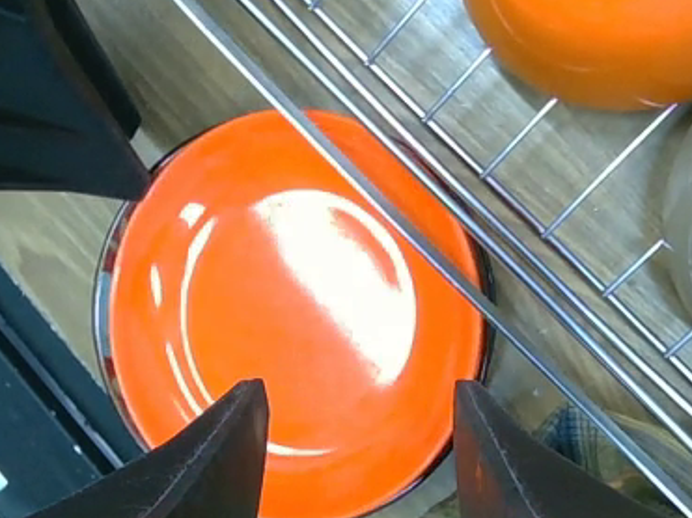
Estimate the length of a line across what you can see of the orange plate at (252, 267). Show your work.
Actual size: about 14.8 cm
Opposite edges: (139, 204), (414, 482)
Size in the image = sqrt((414 - 139)^2 + (482 - 204)^2) = 391 px
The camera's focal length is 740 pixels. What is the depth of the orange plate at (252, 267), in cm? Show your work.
Distance = focal length * actual size / size in the image = 740 * 14.8 / 391 = 28.0 cm
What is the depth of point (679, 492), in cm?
22.8
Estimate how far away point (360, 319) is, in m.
0.281
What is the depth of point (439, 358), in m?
0.268
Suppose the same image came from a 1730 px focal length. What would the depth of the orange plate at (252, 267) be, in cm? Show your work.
Distance = focal length * actual size / size in the image = 1730 * 14.8 / 391 = 65.5 cm
